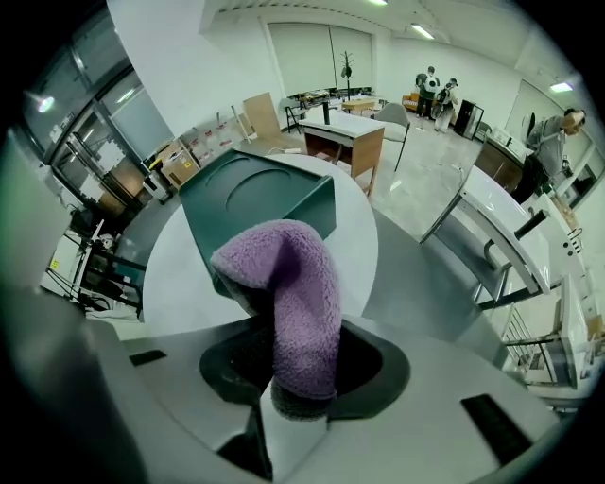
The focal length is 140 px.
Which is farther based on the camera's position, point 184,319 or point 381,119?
point 381,119

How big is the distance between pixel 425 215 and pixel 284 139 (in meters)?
2.598

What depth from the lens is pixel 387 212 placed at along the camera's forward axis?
1.334 metres

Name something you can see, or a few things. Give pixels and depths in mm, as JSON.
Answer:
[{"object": "purple cloth", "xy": [289, 293], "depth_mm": 82}]

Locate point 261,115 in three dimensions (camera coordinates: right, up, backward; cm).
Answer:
(-92.2, 262.2, -227.9)

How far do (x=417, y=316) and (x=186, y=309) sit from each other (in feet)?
3.281

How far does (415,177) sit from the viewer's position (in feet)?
5.027

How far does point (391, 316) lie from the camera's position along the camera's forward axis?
667 mm

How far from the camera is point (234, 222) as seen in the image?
0.133 meters

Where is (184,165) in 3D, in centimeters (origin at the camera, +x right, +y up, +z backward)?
(-191.9, 122.2, -168.0)

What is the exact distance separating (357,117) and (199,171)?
1295 millimetres

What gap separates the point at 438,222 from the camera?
62.5cm

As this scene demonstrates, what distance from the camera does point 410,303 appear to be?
68.1cm

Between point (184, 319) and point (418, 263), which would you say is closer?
point (184, 319)

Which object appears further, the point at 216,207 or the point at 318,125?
the point at 318,125

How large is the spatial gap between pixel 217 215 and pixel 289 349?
0.492 feet

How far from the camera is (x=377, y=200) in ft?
4.673

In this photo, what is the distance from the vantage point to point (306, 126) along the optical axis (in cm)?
101.4
